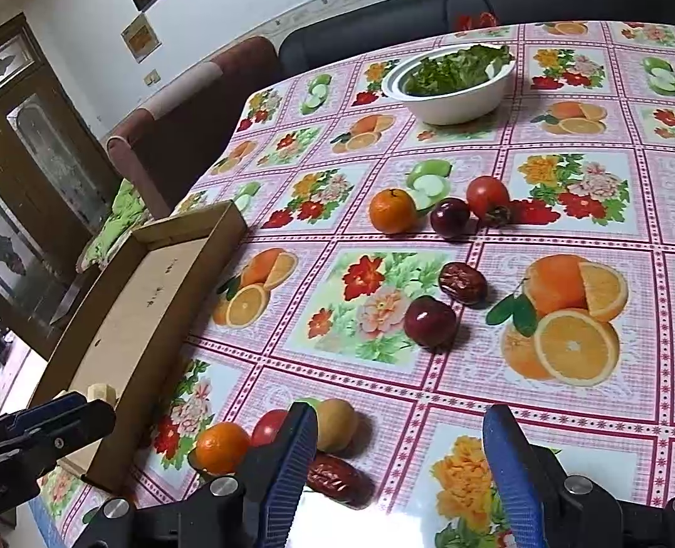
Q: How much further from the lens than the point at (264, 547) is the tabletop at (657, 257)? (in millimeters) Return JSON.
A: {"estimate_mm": 114}
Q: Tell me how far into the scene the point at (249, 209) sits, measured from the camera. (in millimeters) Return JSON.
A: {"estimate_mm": 443}
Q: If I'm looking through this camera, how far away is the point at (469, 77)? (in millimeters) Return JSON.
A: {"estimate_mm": 350}
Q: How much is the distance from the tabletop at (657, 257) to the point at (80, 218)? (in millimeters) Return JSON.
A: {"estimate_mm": 3582}
